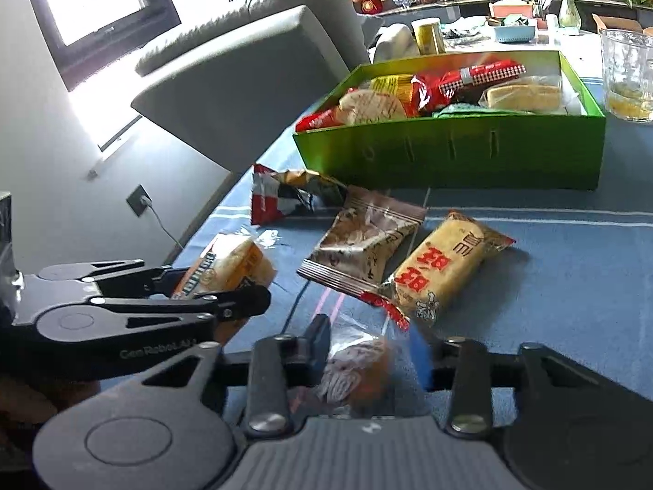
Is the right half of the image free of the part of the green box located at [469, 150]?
no
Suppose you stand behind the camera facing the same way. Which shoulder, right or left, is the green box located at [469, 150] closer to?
right
